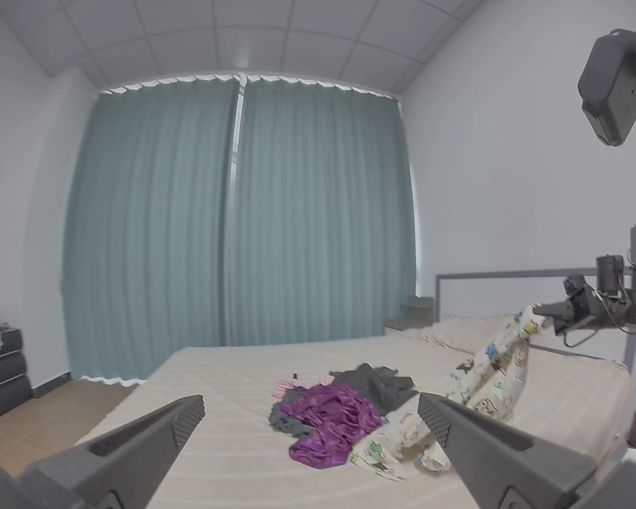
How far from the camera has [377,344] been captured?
54.55 inches

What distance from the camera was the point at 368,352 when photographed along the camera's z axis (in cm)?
121.5

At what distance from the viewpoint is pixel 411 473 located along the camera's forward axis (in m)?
0.323

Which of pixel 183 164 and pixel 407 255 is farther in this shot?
pixel 407 255

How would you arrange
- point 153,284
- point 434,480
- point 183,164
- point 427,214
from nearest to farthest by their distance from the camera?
point 434,480, point 153,284, point 183,164, point 427,214

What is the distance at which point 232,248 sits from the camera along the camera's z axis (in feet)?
5.581

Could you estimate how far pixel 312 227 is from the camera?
1.906 m

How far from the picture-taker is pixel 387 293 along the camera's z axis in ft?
6.666

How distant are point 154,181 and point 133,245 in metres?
0.558

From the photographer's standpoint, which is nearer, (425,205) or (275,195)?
(275,195)

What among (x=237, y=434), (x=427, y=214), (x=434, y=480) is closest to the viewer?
(x=434, y=480)

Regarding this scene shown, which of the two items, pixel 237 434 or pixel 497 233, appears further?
pixel 497 233

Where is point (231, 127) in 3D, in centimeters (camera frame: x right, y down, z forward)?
(-74.9, -114.3, 185.0)

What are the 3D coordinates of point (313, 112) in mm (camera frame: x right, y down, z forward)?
(-37, -1388, 2074)

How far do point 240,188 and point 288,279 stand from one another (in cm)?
84.3

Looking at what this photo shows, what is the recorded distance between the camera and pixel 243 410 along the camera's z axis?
0.596 meters

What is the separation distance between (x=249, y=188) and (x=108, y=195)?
4.147 ft

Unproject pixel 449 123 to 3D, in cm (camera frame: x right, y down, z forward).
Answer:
(110.2, -113.1, 167.6)

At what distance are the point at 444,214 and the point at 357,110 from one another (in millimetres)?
1386

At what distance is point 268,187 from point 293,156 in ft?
1.217

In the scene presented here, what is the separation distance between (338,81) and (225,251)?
2.115 m

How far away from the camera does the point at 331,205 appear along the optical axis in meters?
1.976

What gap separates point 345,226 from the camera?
77.94 inches
